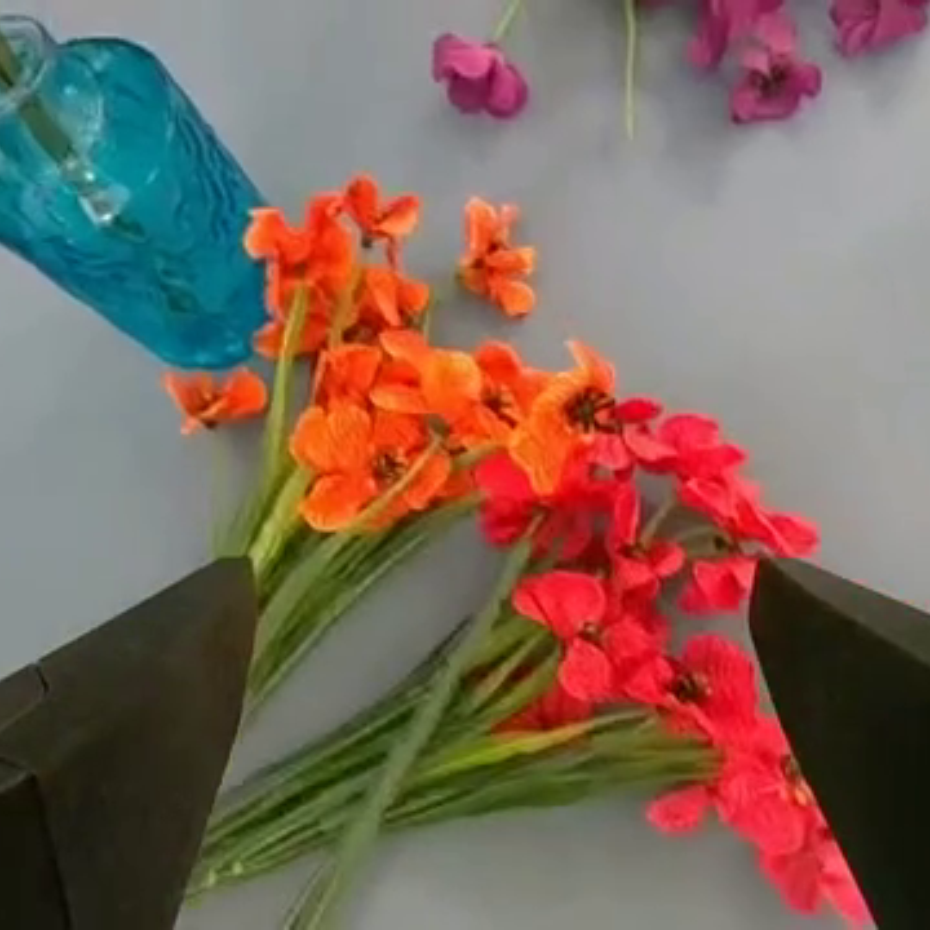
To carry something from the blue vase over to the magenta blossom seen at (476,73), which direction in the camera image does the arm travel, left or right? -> right
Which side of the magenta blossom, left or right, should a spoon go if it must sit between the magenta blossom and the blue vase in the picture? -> left
